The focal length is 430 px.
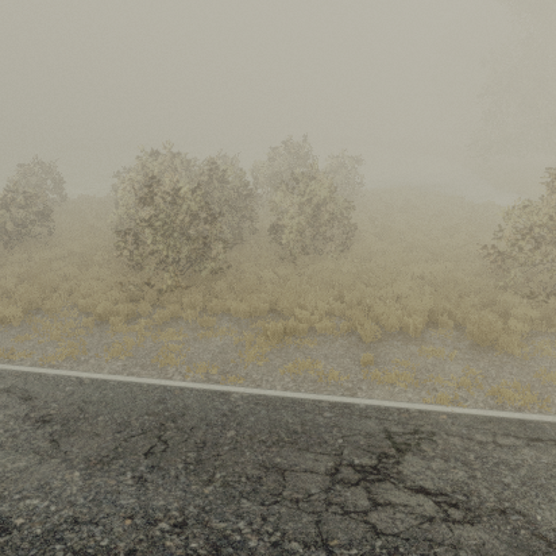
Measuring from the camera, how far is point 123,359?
8989 millimetres

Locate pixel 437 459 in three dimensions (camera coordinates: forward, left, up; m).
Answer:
(5.73, -2.19, -2.49)

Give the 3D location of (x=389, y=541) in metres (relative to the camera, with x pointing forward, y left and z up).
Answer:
(4.57, -1.22, -2.90)

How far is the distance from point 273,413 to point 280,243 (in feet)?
29.2

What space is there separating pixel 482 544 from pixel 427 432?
189 centimetres

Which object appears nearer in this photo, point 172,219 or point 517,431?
point 517,431

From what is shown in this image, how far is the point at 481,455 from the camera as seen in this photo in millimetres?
5774

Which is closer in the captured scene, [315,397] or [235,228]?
[315,397]

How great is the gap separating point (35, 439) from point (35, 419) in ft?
1.85

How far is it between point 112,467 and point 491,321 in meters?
8.07

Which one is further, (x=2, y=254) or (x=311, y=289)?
(x=2, y=254)

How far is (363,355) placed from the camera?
8.47m

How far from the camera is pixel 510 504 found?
4.97 metres

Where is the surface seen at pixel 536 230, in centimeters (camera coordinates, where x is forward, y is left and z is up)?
(1070, -651, 119)

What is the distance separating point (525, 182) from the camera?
89.2 ft

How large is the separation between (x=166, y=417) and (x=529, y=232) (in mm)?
9266

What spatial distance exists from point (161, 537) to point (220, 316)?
6.42 meters

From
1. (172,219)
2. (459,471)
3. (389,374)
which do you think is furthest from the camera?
(172,219)

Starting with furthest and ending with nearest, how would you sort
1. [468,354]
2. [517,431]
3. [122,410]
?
[468,354] → [122,410] → [517,431]

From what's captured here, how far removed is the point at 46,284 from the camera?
1316cm

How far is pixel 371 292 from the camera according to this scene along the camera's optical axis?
38.3ft

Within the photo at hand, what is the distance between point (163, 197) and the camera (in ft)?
39.3

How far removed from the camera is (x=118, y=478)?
5616 millimetres
